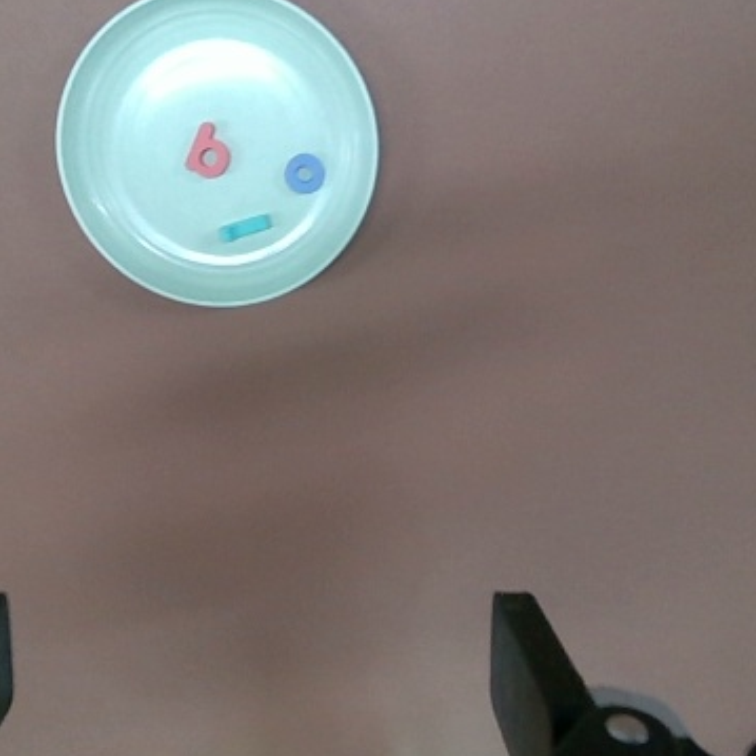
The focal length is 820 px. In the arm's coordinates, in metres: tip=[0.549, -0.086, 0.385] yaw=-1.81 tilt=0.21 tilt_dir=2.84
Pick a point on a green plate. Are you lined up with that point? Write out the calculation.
Green plate: pixel (106, 199)
Where the gripper would land: (297, 223)
Error right in the picture: about -0.121 m
Error up in the picture: about 0.019 m
Picture right, in the arm's axes = (cos(yaw), sin(yaw)) = (cos(-1.81), sin(-1.81)) = (-0.237, -0.972)
Picture up, in the arm's axes = (-sin(yaw), cos(yaw)) = (0.972, -0.237)
Move = error right * picture right + error up * picture up = -0.121 * (-0.237, -0.972) + 0.019 * (0.972, -0.237) = (0.047, 0.113) m
Target = tip + move = (0.549, -0.086) + (0.047, 0.113) = (0.596, 0.027) m
Length of the move = sqrt(0.047^2 + 0.113^2) = 0.122 m
Lined up (within 0.02 m)? 0.122 >= 0.02, so no
